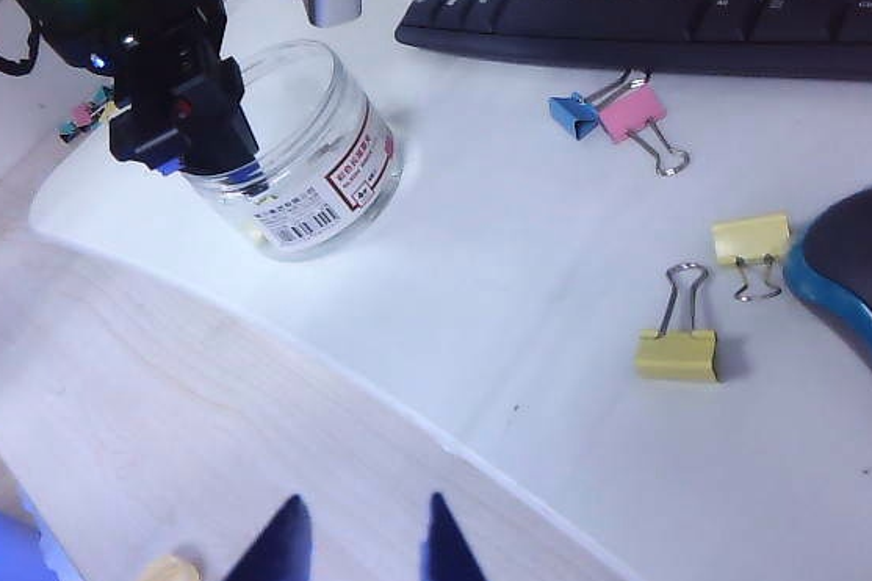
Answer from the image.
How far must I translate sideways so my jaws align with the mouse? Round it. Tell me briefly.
13 centimeters right or so.
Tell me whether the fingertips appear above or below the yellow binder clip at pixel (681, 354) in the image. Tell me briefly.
In the image, the fingertips are below the yellow binder clip at pixel (681, 354).
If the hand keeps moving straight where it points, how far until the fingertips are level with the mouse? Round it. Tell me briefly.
Roughly 11 centimeters ahead of the tips.
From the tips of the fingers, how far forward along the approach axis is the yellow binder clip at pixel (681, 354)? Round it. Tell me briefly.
Approximately 12 centimeters.
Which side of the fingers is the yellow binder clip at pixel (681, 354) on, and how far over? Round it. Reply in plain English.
9 centimeters right to line up with the yellow binder clip at pixel (681, 354).
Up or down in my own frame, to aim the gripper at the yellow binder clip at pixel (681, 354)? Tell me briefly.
Move the gripper down.
